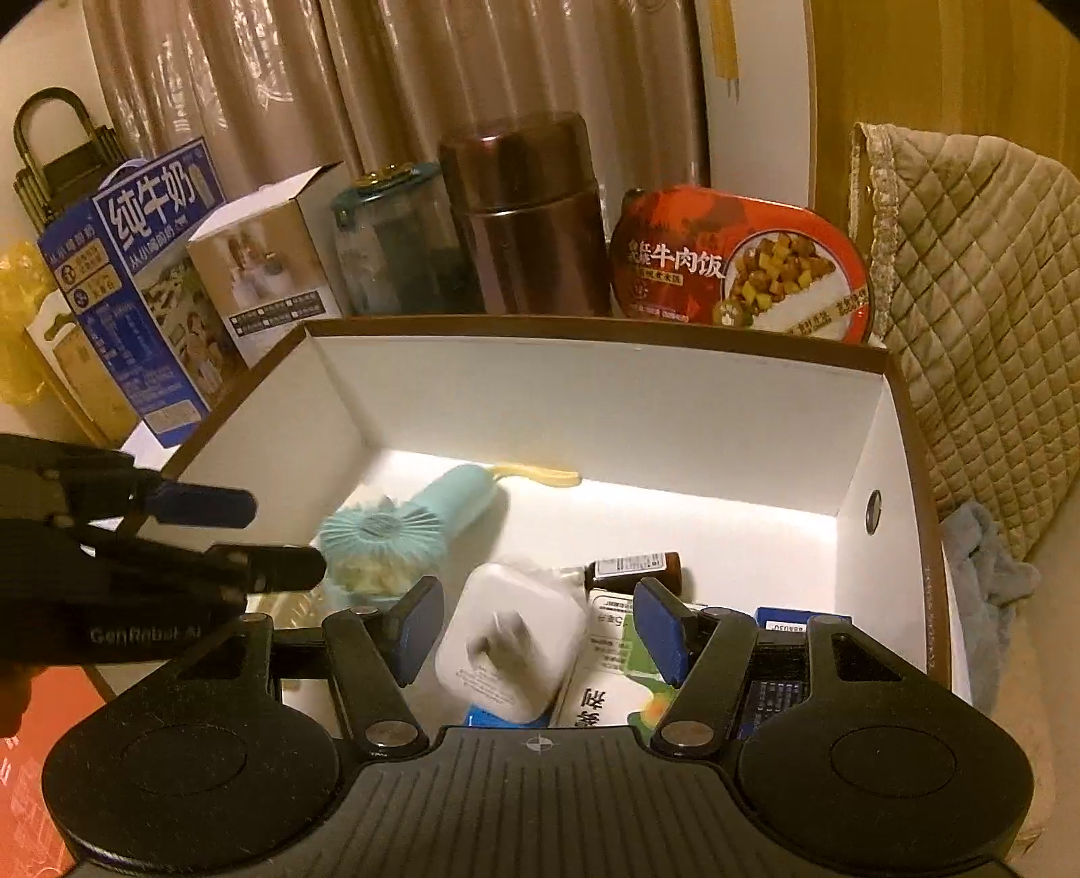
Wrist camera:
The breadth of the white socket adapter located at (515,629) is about 5cm.
